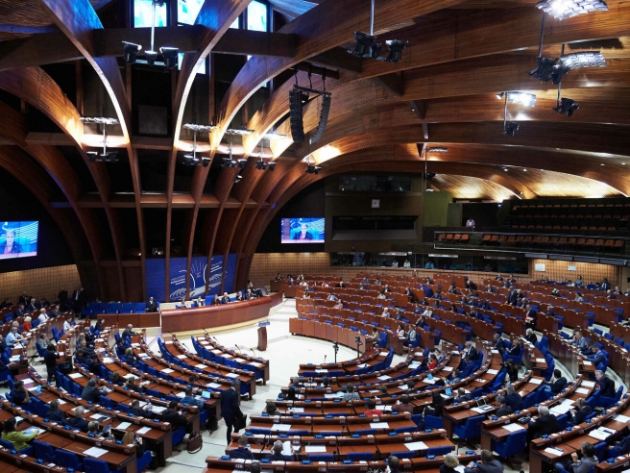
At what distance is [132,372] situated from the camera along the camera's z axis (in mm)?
12900

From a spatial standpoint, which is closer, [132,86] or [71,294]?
[132,86]

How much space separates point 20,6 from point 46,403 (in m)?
8.70

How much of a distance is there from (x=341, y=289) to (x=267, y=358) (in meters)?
10.0

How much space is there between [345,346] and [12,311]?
46.7 feet

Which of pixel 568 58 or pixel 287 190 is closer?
pixel 568 58

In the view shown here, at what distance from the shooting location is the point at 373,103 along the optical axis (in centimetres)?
1662

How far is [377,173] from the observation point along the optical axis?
35197 millimetres

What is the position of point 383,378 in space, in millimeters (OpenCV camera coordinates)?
(1902, 3929, 13143)

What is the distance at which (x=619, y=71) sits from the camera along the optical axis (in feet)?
39.4

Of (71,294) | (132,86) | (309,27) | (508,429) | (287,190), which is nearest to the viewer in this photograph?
(508,429)

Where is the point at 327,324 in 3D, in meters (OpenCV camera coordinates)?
(0.51, 3.79, 20.39)

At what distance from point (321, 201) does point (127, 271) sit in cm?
1511

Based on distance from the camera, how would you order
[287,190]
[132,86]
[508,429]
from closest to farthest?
[508,429] < [132,86] < [287,190]

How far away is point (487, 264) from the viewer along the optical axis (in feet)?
104

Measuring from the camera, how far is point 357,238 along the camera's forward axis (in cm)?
3510

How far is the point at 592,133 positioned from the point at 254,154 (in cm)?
1428

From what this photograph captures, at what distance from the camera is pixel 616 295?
68.1ft

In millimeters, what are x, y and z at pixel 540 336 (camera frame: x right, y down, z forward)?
(8986, 4007, 19047)

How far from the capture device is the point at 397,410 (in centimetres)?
1048

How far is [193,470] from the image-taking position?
9188 mm

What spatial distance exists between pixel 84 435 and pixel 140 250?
16246mm

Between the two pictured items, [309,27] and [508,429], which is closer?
[508,429]
